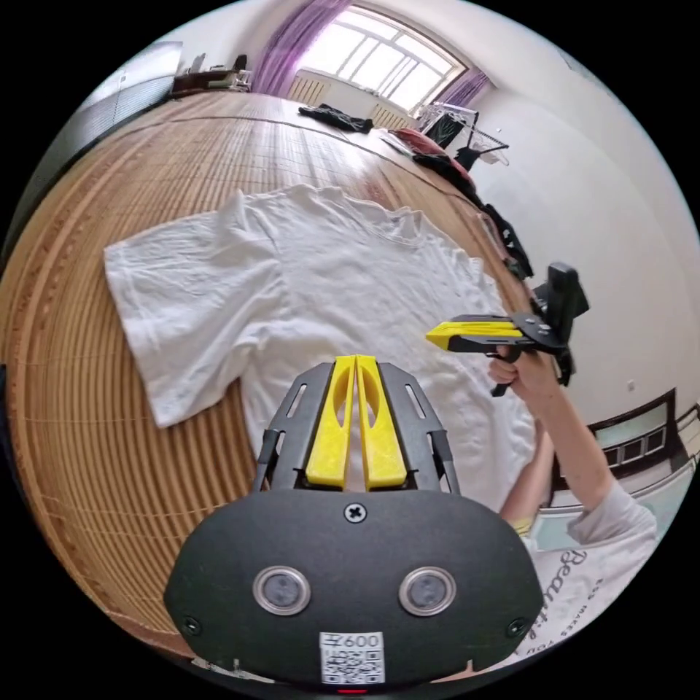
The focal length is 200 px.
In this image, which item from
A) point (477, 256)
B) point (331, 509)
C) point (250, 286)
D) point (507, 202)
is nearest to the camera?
point (331, 509)

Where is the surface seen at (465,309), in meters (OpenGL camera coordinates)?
(0.224, 0.096, -0.375)

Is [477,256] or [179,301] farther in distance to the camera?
[477,256]

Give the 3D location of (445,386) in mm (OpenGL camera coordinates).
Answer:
(129, -43, -272)

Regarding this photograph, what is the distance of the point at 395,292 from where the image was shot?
0.285 metres

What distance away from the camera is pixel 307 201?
9.97 inches

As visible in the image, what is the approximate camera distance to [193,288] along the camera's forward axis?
147 mm

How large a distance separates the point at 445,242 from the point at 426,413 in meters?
0.512

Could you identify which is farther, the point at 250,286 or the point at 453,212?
the point at 453,212

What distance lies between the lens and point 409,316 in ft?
0.928

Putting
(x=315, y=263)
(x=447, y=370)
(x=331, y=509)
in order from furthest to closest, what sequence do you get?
1. (x=447, y=370)
2. (x=315, y=263)
3. (x=331, y=509)

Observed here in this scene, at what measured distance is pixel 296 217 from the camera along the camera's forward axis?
0.777 ft

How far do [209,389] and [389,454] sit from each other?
14.3 cm

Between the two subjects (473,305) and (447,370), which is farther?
(473,305)

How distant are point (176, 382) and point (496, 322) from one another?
315 millimetres

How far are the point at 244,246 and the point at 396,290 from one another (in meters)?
0.207

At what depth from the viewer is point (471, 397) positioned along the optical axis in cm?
29.6

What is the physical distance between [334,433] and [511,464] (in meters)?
0.451

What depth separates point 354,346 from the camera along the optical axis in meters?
0.223

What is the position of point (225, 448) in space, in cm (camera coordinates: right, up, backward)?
(-10.2, -7.2, -13.3)

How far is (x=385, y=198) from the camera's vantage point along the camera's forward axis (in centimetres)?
36.2

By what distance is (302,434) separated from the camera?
0.240ft

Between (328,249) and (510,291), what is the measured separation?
0.684m
